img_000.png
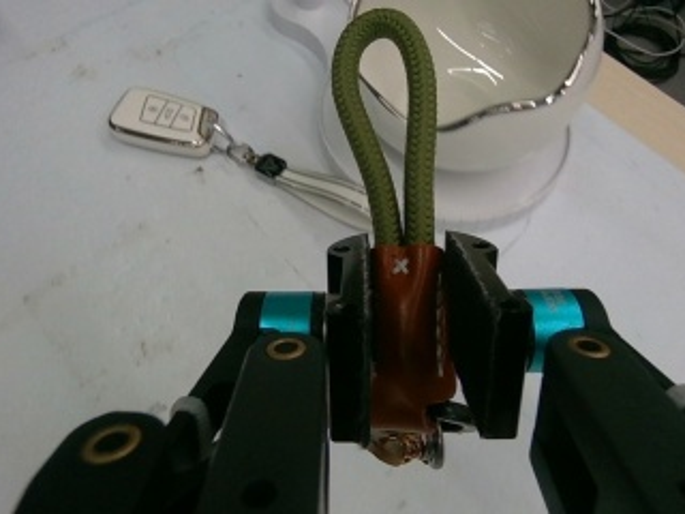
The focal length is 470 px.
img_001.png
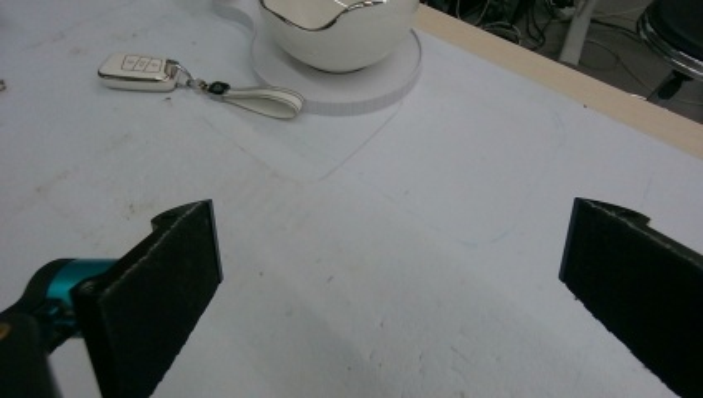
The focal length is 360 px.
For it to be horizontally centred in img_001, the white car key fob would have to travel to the right.
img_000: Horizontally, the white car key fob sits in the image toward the left.
